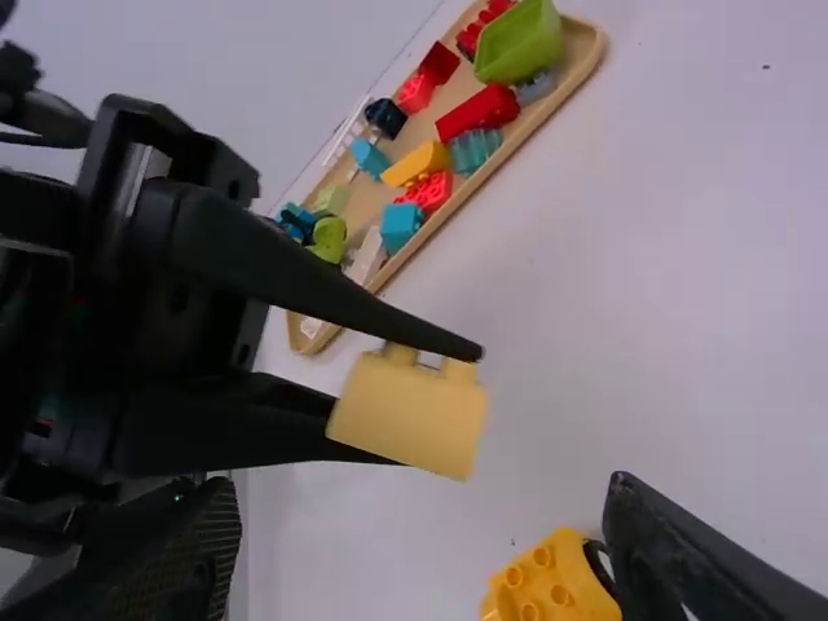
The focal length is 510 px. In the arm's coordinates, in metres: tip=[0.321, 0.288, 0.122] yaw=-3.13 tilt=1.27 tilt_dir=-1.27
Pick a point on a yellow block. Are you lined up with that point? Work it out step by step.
Yellow block: pixel (409, 413)
Going straight down, the gripper lands at: (714, 616)
Gap right in the image ≈ -0.006 m
Gap up in the image ≈ 0.022 m
Image right, in the arm's axes = (cos(yaw), sin(yaw)) = (cos(-3.13), sin(-3.13)) = (-1.000, -0.012)
Image up, in the arm's axes = (-sin(yaw), cos(yaw)) = (0.012, -1.000)
Move = gap right * image right + gap up * image up = -0.006 * (-1.000, -0.012) + 0.022 * (0.012, -1.000) = (0.006, -0.022) m
Goal = tip + move = (0.321, 0.288) + (0.006, -0.022) = (0.327, 0.266) m
Length of the move = sqrt(0.006^2 + (-0.022)^2) = 0.023 m
Lined up (within 0.02 m)? 0.023 >= 0.02, so no
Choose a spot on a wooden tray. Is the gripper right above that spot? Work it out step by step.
Wooden tray: pixel (585, 42)
Going straight down, the gripper lands at: (714, 616)
Gap right in the image ≈ 0.052 m (measured in the arm's xy plane; from this camera angle, the point appears left of the landing spot)
Gap up in the image ≈ 0.383 m
Image right, in the arm's axes = (cos(yaw), sin(yaw)) = (cos(-3.13), sin(-3.13)) = (-1.000, -0.012)
Image up, in the arm's axes = (-sin(yaw), cos(yaw)) = (0.012, -1.000)
Move = gap right * image right + gap up * image up = 0.052 * (-1.000, -0.012) + 0.383 * (0.012, -1.000) = (-0.047, -0.384) m
Goal = tip + move = (0.321, 0.288) + (-0.047, -0.384) = (0.274, -0.096) m
Length of the move = sqrt((-0.047)^2 + (-0.384)^2) = 0.387 m
Lined up (within 0.02 m)? 0.387 >= 0.02, so no
